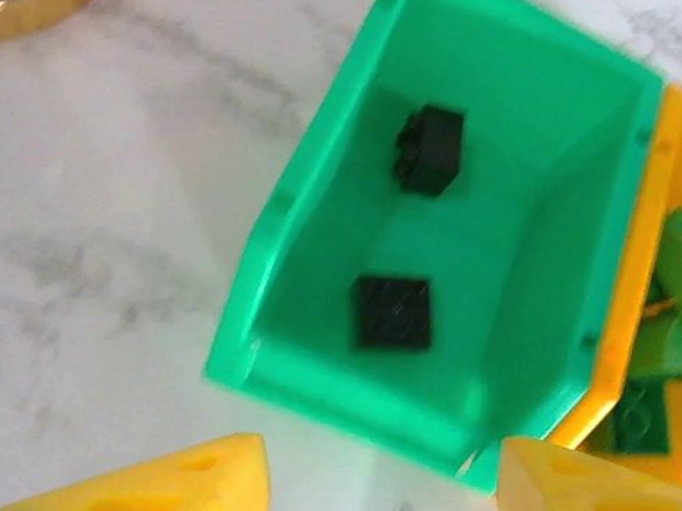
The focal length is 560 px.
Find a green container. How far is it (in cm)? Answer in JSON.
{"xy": [518, 246], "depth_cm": 27.6}
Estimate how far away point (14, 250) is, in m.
0.224
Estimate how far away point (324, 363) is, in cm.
20.0
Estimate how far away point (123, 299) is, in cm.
23.0
